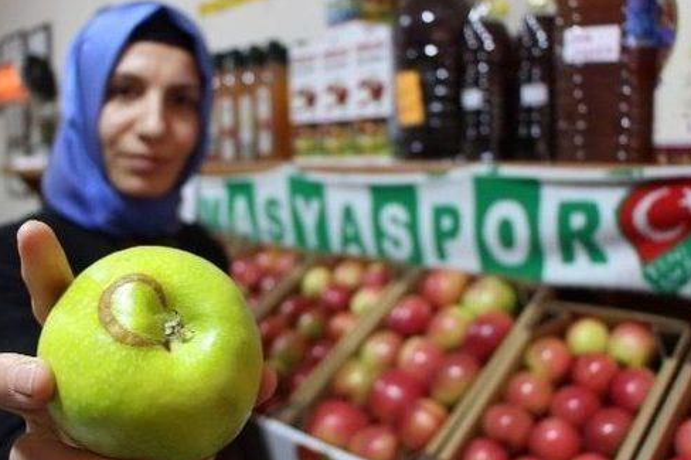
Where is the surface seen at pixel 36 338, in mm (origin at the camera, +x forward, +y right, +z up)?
(421, -186, -65)

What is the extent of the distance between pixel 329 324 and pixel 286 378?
0.47 ft

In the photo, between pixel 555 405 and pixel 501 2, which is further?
pixel 501 2

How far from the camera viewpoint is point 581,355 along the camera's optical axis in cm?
105

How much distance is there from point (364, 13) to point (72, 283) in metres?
1.14

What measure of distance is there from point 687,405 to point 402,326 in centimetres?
47

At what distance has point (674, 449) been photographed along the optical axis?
0.88m

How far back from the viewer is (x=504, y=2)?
3.98 feet

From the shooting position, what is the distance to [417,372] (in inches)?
44.7

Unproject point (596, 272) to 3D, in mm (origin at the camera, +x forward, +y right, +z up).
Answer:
(1056, 365, -62)

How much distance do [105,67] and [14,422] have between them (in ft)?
1.81

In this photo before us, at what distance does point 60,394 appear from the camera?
33 cm

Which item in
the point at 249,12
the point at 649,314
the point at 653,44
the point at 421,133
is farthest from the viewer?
the point at 249,12

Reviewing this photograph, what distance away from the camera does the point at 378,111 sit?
1.34 m

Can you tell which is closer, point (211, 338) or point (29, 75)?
point (211, 338)

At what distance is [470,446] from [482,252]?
345 millimetres

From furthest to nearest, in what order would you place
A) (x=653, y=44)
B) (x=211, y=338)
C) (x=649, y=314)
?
(x=649, y=314) > (x=653, y=44) > (x=211, y=338)

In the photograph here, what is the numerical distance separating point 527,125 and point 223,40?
4.14 ft

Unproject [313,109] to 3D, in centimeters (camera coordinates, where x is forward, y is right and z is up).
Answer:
(147, -7, 25)

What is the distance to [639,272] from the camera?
1.01 metres

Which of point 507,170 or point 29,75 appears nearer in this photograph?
point 507,170

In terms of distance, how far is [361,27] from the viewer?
1.37 meters

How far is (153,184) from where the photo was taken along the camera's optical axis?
3.35ft
